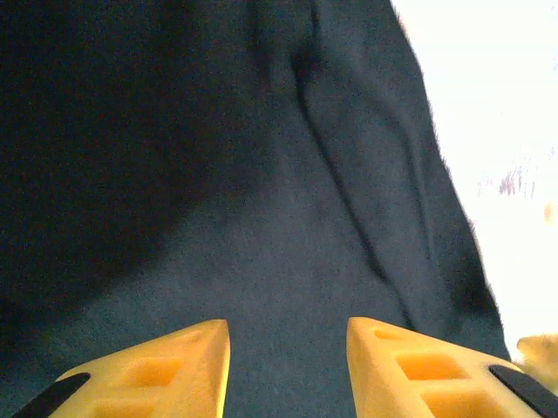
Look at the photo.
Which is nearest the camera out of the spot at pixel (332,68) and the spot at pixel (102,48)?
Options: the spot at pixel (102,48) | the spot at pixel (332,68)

the spot at pixel (102,48)

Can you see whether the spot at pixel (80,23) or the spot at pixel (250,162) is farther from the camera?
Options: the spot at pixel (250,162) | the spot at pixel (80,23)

the spot at pixel (250,162)

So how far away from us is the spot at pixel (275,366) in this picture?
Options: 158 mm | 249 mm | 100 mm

158 mm

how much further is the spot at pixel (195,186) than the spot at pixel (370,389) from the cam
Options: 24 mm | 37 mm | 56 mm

56 mm

